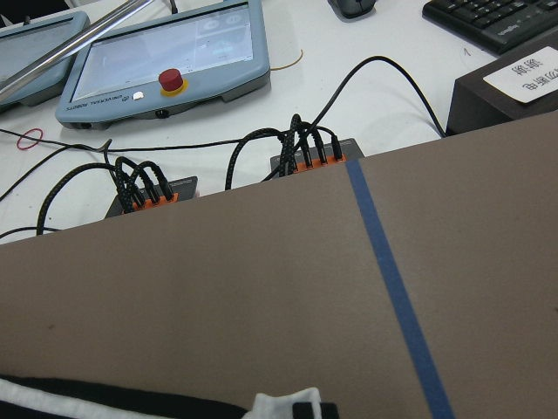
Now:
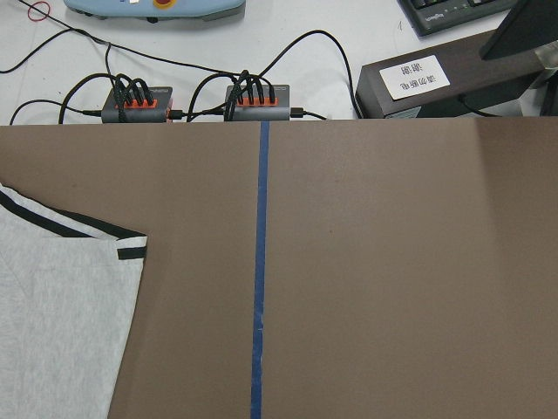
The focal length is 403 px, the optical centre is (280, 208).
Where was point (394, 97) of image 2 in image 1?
[523, 100]
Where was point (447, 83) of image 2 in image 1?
out of view
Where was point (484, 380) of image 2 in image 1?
out of view
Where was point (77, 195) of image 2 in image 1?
[54, 345]
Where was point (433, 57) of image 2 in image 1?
[549, 48]
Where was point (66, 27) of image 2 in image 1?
[61, 146]
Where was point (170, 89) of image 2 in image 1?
[194, 179]
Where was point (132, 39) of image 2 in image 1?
[140, 140]
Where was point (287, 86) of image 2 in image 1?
[352, 140]
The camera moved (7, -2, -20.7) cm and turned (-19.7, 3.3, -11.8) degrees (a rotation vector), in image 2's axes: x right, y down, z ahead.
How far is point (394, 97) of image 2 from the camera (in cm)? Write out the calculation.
Match in image 1: (523, 100)
Lens distortion: small
Corrected for the turn = (523, 100) rotated by (19.7, -3.3, 11.8) degrees = (558, -2)
Parallax in x = 558 - 394 = 164 px
Pixels from centre = 558 - 280 = 278 px
Depth = (focal length · move right - pixels from centre · move ahead) / parallax = (403 · 7 - 278 · (-20.7)) / 164 = (2821 - (-5754.6)) / 164 = 8575.6 / 164 = 52.3 cm
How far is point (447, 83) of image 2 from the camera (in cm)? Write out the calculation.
Match in image 1: out of view, so can't triangulate
Depth by eye ≈ 52.7 cm
